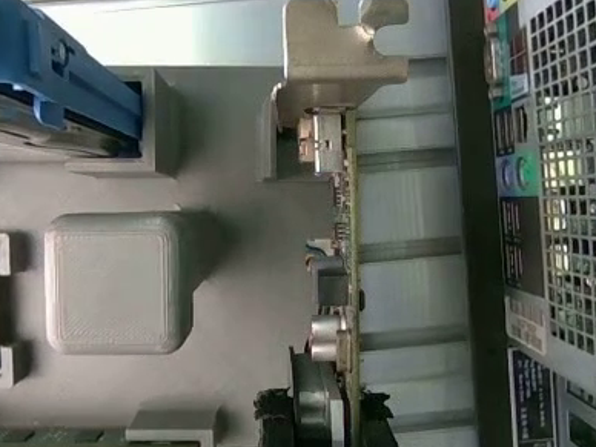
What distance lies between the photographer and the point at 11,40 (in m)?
0.109

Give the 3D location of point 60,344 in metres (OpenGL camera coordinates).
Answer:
(-0.049, -0.025, -0.123)

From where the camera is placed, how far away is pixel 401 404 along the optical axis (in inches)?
10.77

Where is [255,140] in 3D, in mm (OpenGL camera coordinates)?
(-18, 35, -261)

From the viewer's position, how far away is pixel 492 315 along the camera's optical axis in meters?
0.256

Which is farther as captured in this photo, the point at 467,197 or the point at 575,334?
the point at 467,197

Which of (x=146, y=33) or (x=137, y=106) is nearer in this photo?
(x=137, y=106)

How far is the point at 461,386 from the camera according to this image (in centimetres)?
27.3

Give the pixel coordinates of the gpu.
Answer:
[347, 214]

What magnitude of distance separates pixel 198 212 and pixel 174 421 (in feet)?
0.290

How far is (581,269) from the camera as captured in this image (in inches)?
7.48

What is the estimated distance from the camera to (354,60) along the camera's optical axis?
128 mm

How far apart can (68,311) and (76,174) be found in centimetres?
15.1

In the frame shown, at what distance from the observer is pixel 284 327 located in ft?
0.869

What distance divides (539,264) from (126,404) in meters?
0.181

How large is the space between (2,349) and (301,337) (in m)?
0.127

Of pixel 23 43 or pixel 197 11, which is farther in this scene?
pixel 197 11

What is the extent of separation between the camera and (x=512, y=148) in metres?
0.236
